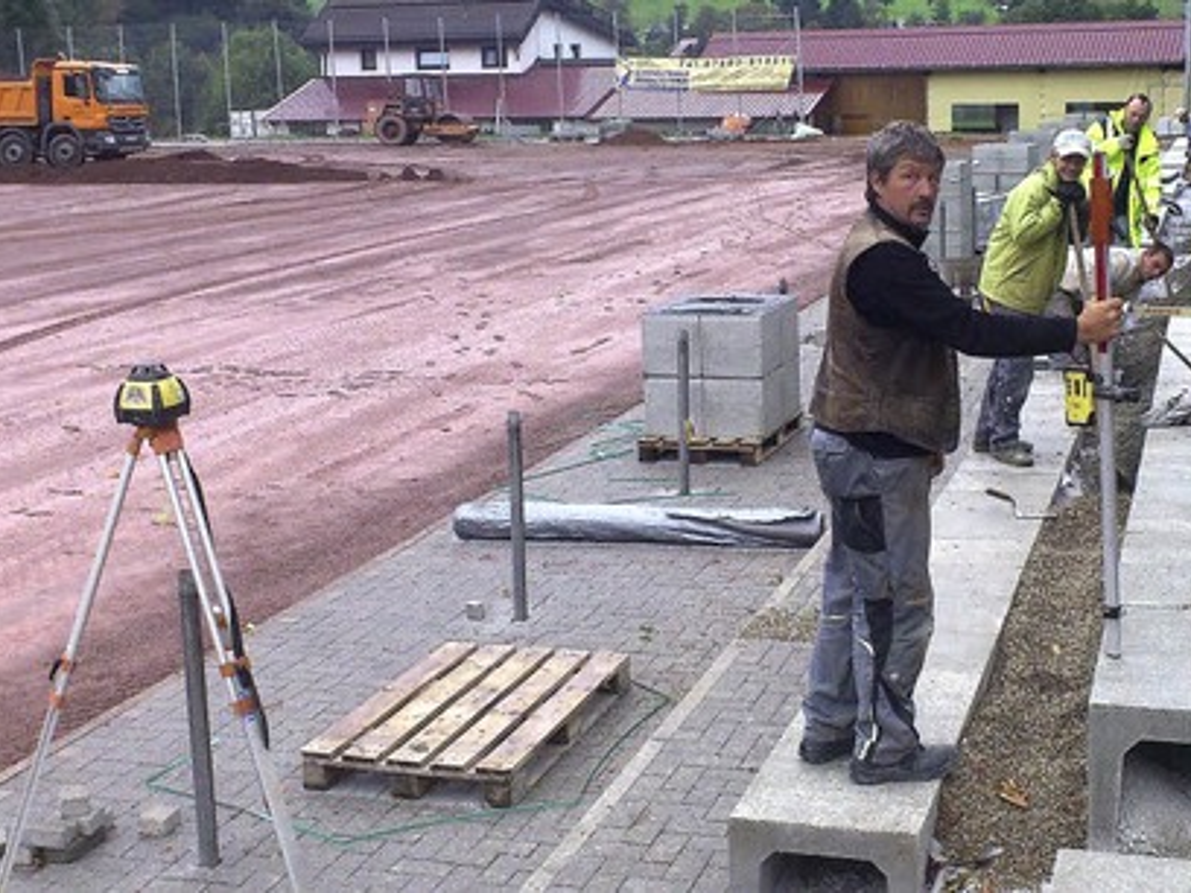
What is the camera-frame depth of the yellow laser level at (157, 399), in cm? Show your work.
Edges: (112, 403), (192, 402)
Physical size across the view ≈ 25.5 cm
Size in pixels = √((192 − 112)² + (403 − 402)²) = 80 px
Focal length ≈ 1680 px
Depth = focal length × physical size ÷ size in pixels = 1680 × 25.5 ÷ 80 = 535.5 cm
